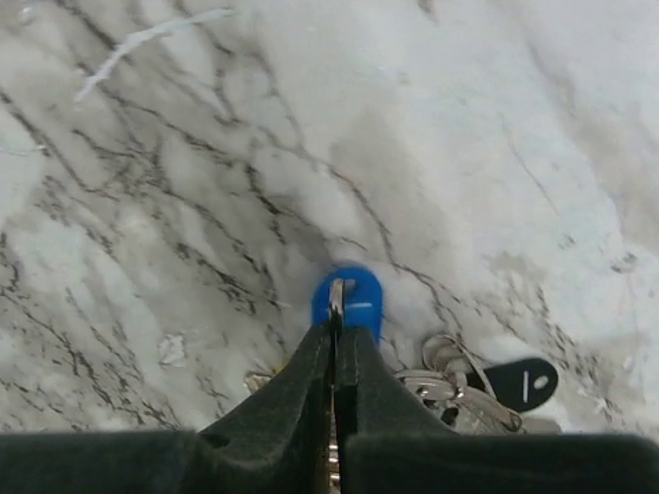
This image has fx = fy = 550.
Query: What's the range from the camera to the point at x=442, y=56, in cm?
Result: 14.0 centimeters
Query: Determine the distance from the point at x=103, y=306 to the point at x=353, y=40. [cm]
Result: 9.7 centimeters
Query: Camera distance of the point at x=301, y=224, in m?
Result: 0.151 meters
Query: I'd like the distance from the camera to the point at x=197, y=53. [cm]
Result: 13.2 centimeters
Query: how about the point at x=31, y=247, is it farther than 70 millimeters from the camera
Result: yes
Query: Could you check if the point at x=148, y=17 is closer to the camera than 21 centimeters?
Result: yes
